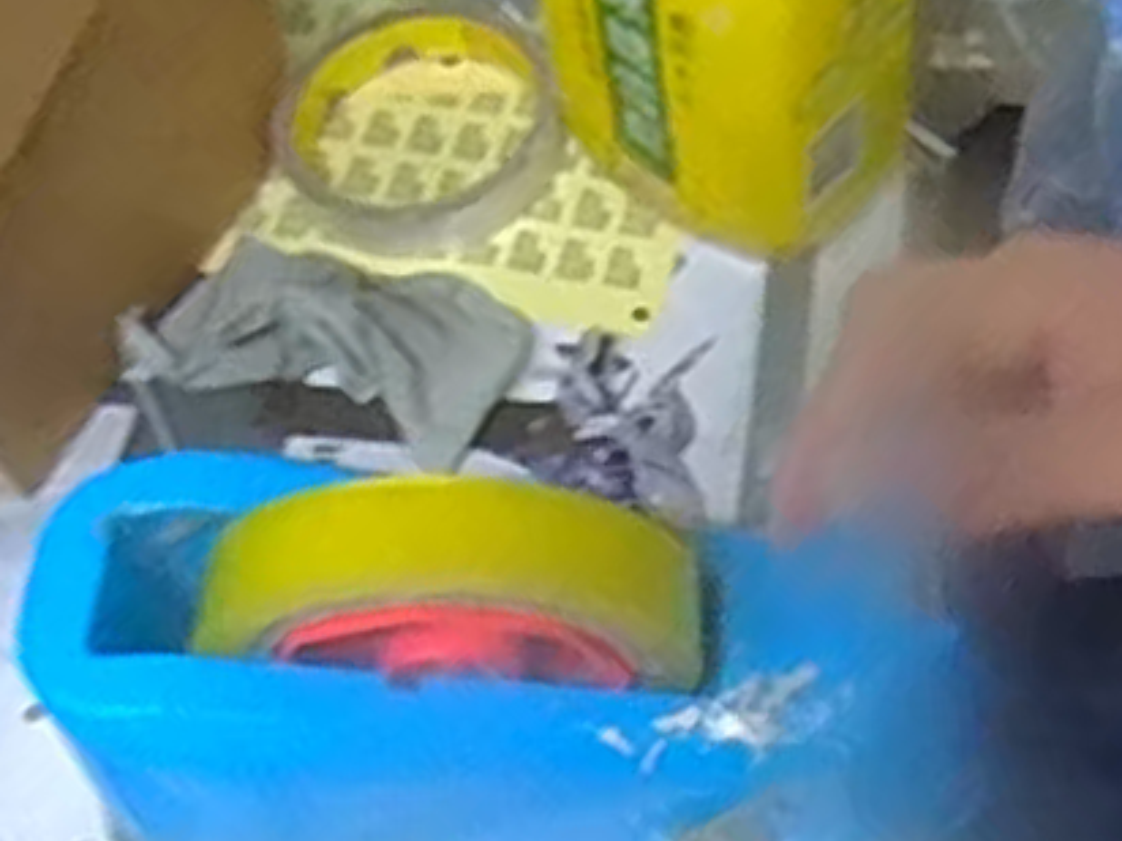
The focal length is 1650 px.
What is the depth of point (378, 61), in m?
0.507
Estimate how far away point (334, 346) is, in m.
0.466
